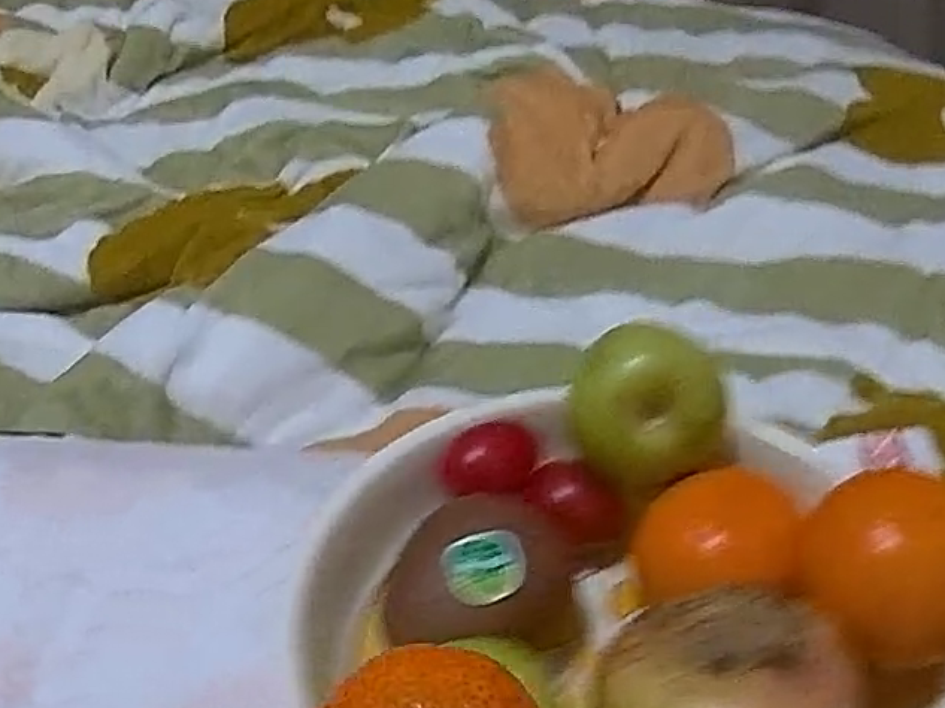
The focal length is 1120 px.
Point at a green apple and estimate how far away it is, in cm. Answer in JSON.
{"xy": [648, 396], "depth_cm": 33.8}
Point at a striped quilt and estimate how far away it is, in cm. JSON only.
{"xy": [151, 229], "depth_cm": 82.4}
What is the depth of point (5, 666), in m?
0.350
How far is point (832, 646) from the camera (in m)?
0.267
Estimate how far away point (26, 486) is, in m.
0.409
